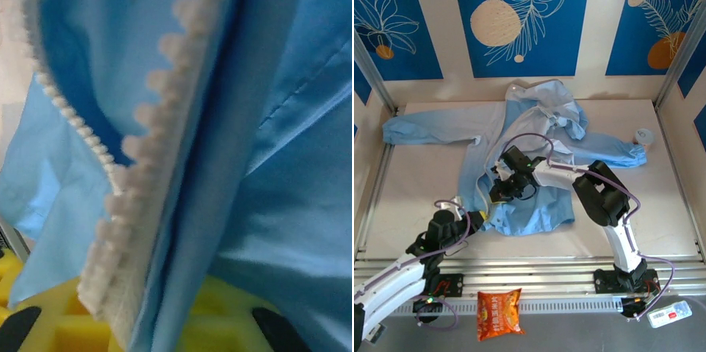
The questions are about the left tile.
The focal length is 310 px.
how much do we translate the arm in the plane normal to the approach direction to target the zipper strip at <144, 170>
[cm] Leave out the unit. Count right and down as positive.
Answer: [0, -5]
